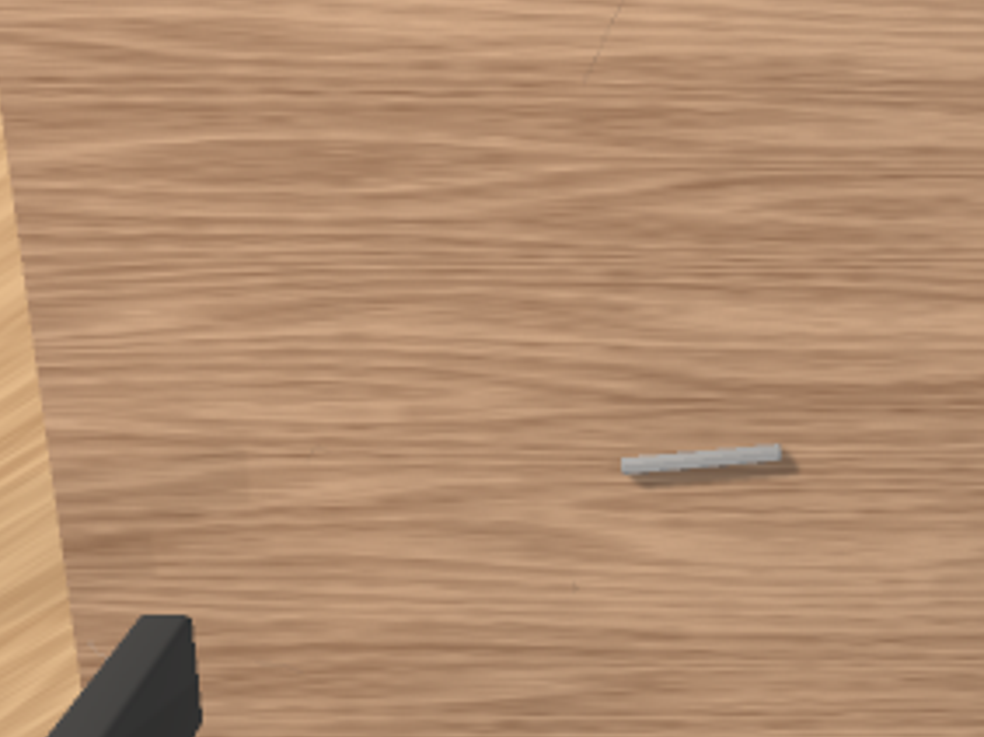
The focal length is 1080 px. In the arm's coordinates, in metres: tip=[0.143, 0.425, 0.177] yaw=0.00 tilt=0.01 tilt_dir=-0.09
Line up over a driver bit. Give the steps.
Driver bit: at (703, 459)
Going straight down, the gripper lands at: (619, 291)
Offset right in the image ~ 0.018 m
Offset up in the image ~ -0.036 m
Image right, in the arm's axes = (cos(yaw), sin(yaw)) = (cos(0.00), sin(0.00)) = (1.000, 0.000)
Image up, in the arm's axes = (-sin(yaw), cos(yaw)) = (0.000, 1.000)
Move = offset right * image right + offset up * image up = 0.018 * (1.000, 0.000) + (-0.036) * (0.000, 1.000) = (0.018, -0.036) m
Target = tip + move = (0.143, 0.425) + (0.018, -0.036) = (0.161, 0.389) m
Length of the move = sqrt(0.018**2 + (-0.036)**2) = 0.040 m
Lined up before moving (within 0.02 m)? 0.040 >= 0.02, so no
